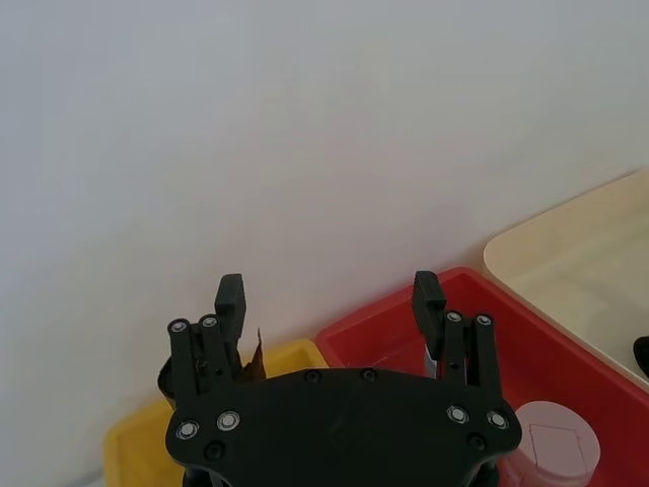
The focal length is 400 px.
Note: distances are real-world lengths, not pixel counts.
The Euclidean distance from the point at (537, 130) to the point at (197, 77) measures 14.1 in.
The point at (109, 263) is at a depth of 10.5 in.
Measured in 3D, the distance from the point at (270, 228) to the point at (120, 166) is 4.6 in.
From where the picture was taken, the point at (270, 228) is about 12.6 in away.
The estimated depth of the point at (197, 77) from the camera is 9.8 in.
